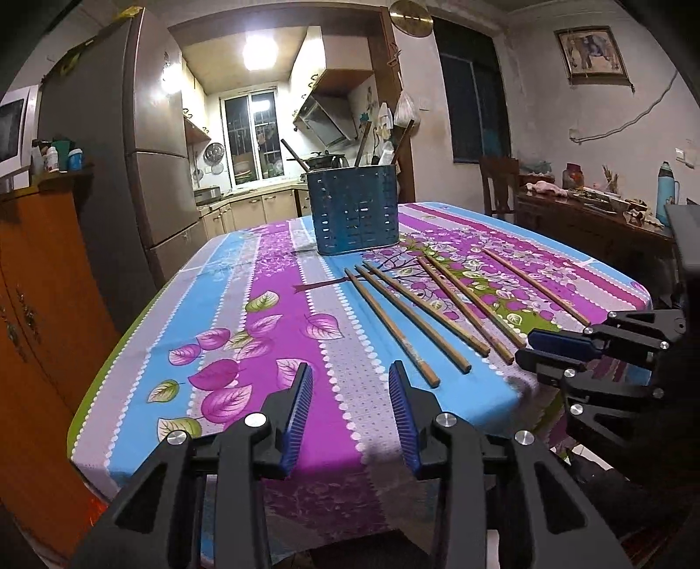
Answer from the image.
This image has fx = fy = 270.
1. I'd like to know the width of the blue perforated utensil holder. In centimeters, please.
14.5
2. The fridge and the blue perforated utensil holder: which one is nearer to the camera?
blue perforated utensil holder
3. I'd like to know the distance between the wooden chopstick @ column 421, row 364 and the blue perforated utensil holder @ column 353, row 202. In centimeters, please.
30.8
